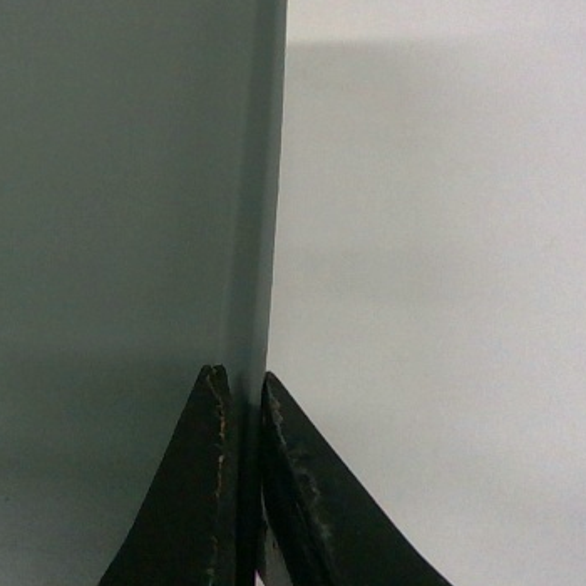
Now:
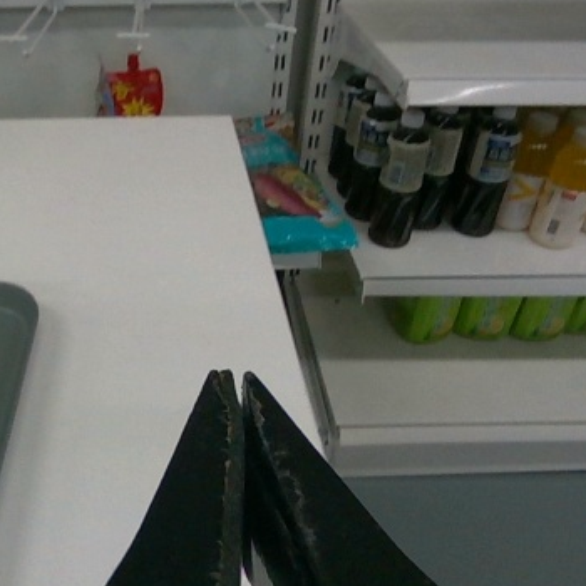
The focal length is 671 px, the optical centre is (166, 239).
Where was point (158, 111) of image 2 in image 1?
out of view
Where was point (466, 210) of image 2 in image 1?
out of view
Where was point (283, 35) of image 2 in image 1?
out of view
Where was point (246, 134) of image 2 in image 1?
out of view
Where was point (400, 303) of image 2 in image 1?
out of view
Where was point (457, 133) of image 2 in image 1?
out of view
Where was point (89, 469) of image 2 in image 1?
[496, 440]
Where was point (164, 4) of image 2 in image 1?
out of view
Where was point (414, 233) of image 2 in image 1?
out of view
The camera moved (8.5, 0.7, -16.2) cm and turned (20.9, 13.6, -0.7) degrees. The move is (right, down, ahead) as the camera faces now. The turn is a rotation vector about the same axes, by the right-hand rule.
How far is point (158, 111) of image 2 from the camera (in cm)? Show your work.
Same point in image 1: out of view, so can't triangulate
Depth by eye ≈ 108.0 cm
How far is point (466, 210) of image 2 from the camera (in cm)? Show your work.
Same point in image 1: out of view, so can't triangulate
Depth by eye ≈ 99.5 cm
